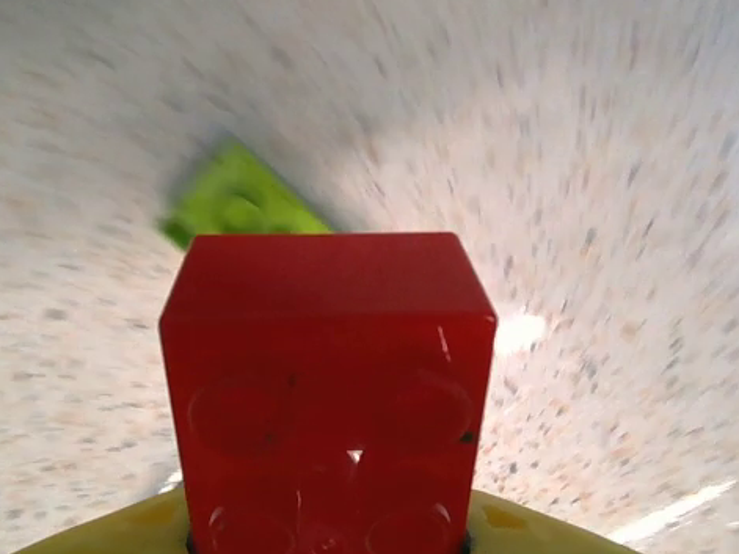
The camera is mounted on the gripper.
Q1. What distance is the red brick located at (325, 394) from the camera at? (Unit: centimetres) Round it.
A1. It's about 6 cm away.

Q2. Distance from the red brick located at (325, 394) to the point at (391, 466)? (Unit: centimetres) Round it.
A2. Close to 1 cm.

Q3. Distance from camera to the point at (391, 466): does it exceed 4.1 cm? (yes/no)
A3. Yes.

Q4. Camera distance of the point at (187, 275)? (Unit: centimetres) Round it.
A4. It's roughly 6 cm from the lens.

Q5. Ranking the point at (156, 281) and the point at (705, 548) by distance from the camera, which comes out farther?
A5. It's the point at (705, 548).

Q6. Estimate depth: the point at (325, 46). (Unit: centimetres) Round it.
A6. It's about 17 cm away.

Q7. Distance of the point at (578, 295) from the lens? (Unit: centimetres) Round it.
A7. Approximately 19 cm.

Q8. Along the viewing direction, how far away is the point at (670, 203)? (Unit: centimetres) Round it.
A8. 19 cm or so.

